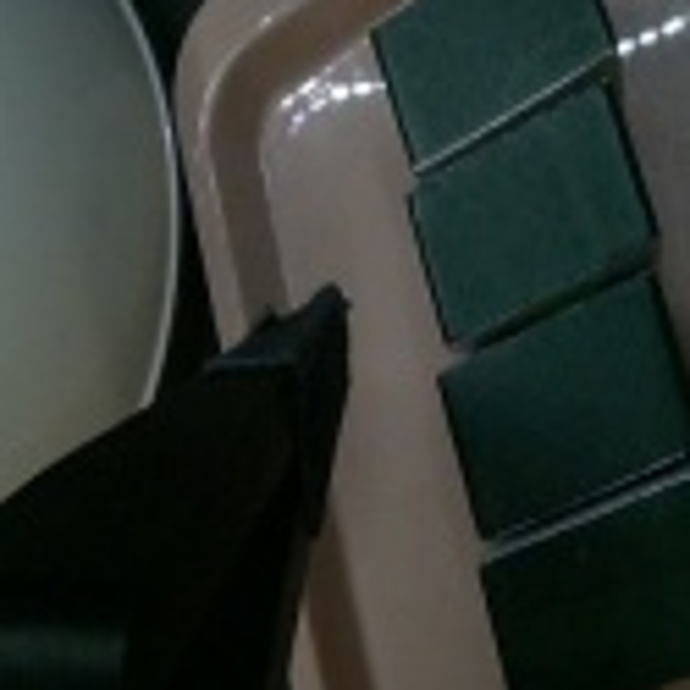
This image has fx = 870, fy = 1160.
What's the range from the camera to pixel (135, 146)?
16.7 centimetres.

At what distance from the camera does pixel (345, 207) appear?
17.4 centimetres.

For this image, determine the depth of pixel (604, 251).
12.6 centimetres.

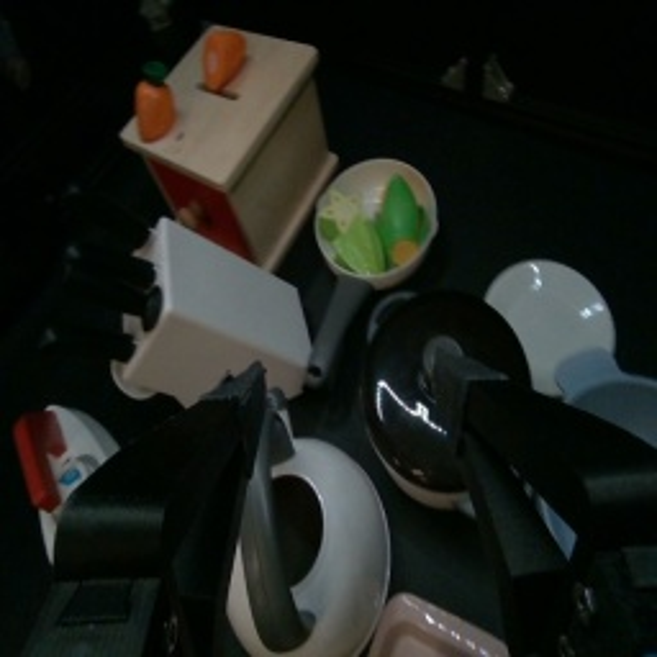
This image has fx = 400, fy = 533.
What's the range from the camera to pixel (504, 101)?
43.8 centimetres.

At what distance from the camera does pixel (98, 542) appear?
7.0 centimetres.

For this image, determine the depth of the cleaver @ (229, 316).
29.4 centimetres.

